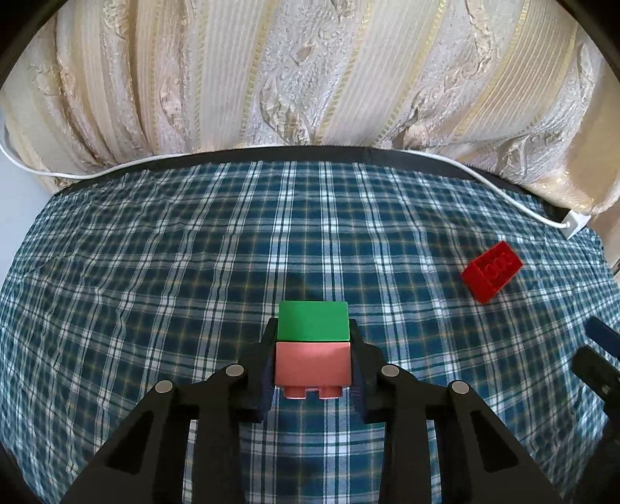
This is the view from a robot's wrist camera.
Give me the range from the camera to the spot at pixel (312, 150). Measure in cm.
The camera is 26.6 cm from the spot at pixel (312, 150).

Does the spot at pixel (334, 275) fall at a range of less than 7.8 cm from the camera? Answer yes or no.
No.

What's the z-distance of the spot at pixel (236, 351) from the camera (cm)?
I'd estimate 12.7 cm.

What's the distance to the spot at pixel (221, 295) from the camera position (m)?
Roughly 0.148 m.

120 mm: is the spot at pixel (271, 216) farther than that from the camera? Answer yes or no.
Yes.

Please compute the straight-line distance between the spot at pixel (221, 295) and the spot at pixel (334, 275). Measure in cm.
~7.7 cm

